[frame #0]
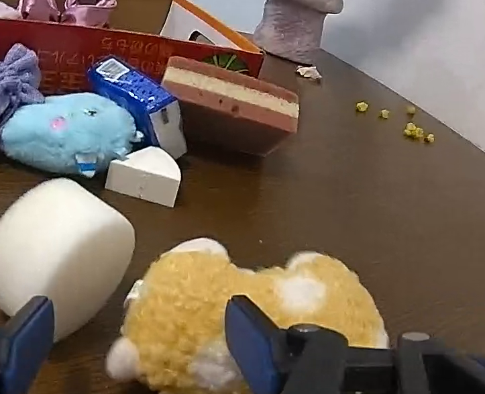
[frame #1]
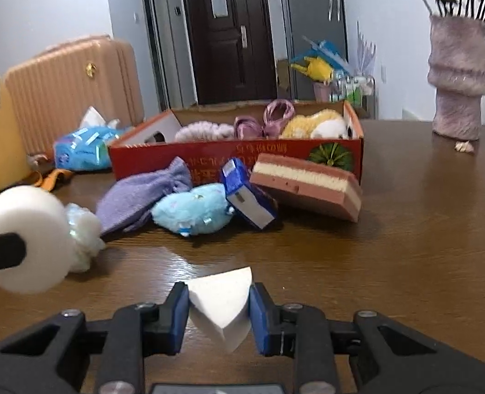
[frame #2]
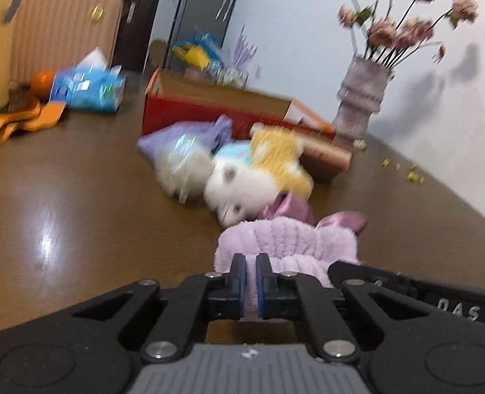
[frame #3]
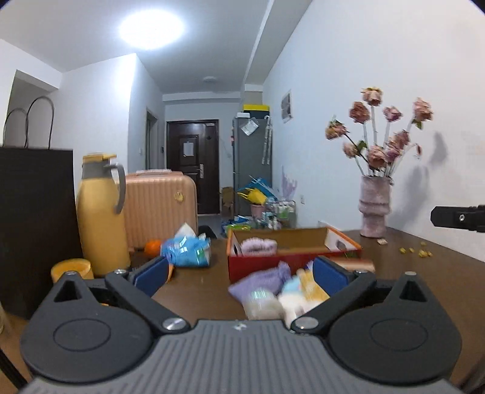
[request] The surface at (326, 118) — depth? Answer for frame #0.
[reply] 56.0 centimeters
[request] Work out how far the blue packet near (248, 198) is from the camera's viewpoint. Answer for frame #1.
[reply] 31.8 centimeters
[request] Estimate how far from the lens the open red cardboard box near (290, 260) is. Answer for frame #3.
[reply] 48.2 centimeters
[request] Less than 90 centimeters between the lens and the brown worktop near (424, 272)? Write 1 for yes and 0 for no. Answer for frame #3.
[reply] 1
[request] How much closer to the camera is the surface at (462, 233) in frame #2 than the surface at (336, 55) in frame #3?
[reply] 75.0 centimeters
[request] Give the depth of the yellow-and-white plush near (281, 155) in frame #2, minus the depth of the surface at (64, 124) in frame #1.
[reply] -31.1 centimeters
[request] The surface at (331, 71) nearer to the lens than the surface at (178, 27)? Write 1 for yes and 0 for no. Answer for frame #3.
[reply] 1
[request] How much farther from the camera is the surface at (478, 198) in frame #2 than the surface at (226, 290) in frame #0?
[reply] 45.0 centimeters
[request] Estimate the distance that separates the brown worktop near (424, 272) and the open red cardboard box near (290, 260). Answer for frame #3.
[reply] 38.0 centimeters
